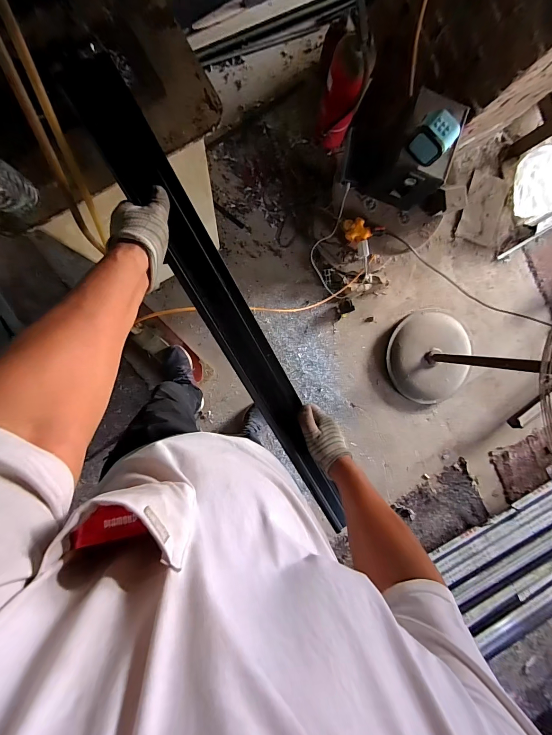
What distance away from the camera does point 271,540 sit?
30.0 centimetres

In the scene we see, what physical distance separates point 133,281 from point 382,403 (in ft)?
4.397

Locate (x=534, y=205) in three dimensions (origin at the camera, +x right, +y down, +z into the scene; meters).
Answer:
(1.151, -0.722, 1.462)

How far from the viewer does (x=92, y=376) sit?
0.964 feet

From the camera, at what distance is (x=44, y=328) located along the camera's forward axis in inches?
10.70

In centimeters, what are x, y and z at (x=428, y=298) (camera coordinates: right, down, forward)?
(70.2, -32.0, 151.4)

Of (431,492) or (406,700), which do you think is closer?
(406,700)

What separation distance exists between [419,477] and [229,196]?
60.13 inches

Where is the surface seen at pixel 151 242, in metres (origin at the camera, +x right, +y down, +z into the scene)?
(-0.146, -0.147, 0.385)

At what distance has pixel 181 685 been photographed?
0.481 feet

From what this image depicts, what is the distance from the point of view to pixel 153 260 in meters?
0.392

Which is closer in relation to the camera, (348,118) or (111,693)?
(111,693)

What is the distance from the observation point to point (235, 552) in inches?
10.96

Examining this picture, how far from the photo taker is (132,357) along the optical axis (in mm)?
1320

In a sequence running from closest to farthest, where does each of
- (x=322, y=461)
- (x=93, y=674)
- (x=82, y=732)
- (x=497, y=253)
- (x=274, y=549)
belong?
(x=82, y=732) < (x=93, y=674) < (x=274, y=549) < (x=322, y=461) < (x=497, y=253)

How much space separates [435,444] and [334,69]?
1.532m

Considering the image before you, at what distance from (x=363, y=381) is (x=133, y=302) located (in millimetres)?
1250

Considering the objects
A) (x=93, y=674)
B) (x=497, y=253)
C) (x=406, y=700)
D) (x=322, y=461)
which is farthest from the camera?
(x=497, y=253)

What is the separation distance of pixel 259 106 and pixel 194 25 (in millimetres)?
361

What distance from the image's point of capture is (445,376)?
1.487m

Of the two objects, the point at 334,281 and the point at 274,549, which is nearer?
the point at 274,549

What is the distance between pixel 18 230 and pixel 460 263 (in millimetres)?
1623

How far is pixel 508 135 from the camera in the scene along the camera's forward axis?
4.847ft
